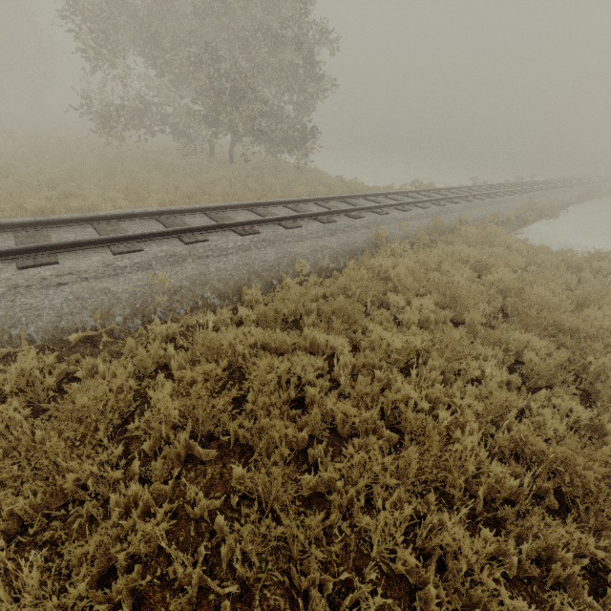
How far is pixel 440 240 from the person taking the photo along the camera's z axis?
33.7ft

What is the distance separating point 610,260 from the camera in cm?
949

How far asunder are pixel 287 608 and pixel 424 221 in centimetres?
1140

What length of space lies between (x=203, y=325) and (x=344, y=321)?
8.04ft

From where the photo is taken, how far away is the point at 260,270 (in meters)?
6.46

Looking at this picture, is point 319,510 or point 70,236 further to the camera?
point 70,236

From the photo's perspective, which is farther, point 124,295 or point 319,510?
point 124,295

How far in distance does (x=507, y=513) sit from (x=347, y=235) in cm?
723

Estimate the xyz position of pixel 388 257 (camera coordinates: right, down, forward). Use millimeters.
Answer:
(2138, -1248, 7910)

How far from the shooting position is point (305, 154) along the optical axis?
1791 cm

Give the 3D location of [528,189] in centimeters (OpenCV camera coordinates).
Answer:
(1538, -800, 2108)

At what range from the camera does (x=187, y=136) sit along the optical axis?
17.9 meters

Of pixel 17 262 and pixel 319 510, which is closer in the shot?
pixel 319 510

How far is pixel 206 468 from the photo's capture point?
330cm

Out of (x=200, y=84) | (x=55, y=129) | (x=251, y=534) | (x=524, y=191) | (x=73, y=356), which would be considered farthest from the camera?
(x=55, y=129)

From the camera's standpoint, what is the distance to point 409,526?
119 inches

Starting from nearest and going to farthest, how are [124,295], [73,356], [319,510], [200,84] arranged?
[319,510], [73,356], [124,295], [200,84]

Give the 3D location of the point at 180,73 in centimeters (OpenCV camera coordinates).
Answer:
(-553, -1031, 1355)

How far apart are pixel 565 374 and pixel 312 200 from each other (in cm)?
879

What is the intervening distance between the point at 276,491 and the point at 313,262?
5.21m

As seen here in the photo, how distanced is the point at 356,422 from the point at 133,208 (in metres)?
9.21

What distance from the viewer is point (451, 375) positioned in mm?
4680

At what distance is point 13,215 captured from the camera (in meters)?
8.08
